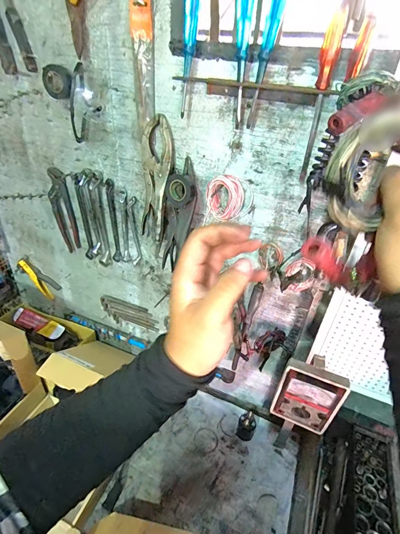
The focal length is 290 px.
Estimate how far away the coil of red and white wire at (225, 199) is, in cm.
58.1
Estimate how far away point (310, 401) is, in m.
0.616
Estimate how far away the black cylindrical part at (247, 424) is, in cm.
86.0
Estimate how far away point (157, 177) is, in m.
0.607
